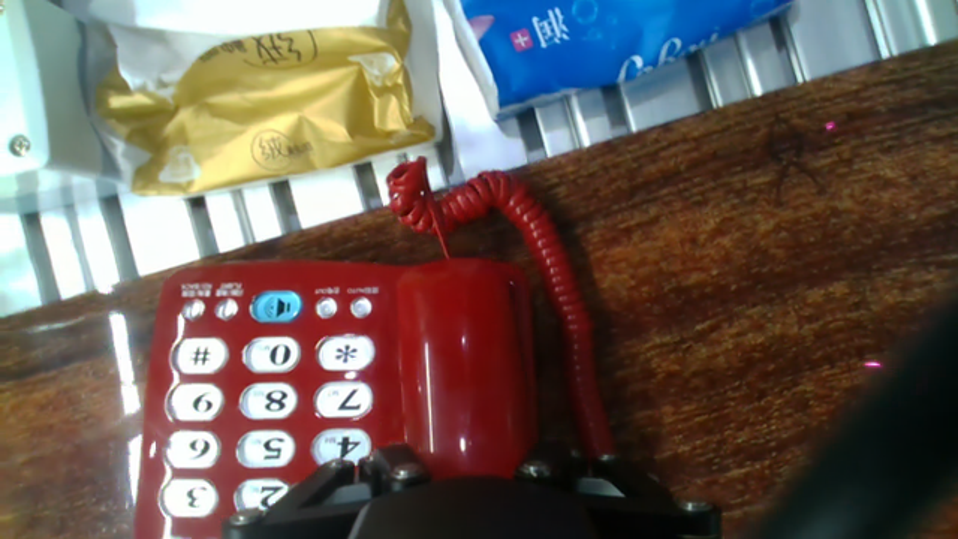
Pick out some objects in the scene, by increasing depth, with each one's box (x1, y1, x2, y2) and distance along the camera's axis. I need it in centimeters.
1. white plastic box: [0, 0, 115, 213]; 25.2 cm
2. blue tissue pack: [460, 0, 792, 114]; 27.1 cm
3. red telephone: [136, 160, 614, 539]; 28.1 cm
4. gold tissue pack: [96, 0, 436, 195]; 28.1 cm

